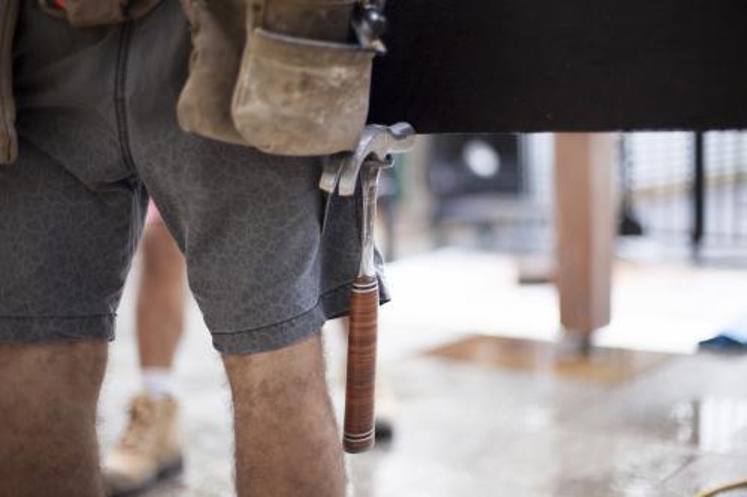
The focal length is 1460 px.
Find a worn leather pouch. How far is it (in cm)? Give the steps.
Position in the image: (302, 94)
Endpoints: (236, 90), (368, 99)
Apparent span = √((368 − 236)² + (99 − 90)²) = 132 px
Actual span ≈ 12.7 cm
Depth = focal length × actual span ÷ apparent span = 1460 × 12.7 ÷ 132 = 140.5 cm
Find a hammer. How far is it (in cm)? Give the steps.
Position in the image: (368, 278)
Endpoints: (356, 451), (371, 126)
Apparent span = √((371 − 356)² + (451 − 126)²) = 325 px
Actual span ≈ 34.3 cm
Depth = focal length × actual span ÷ apparent span = 1460 × 34.3 ÷ 325 = 154.1 cm
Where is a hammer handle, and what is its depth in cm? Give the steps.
Position in the image: (360, 366)
Endpoints: (357, 451), (365, 276)
Apparent span = √((365 − 357)² + (451 − 276)²) = 175 px
Actual span ≈ 18.4 cm
Depth = focal length × actual span ÷ apparent span = 1460 × 18.4 ÷ 175 = 153.5 cm
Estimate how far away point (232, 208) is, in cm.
149.1
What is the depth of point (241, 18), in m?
1.43
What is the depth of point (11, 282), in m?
1.63
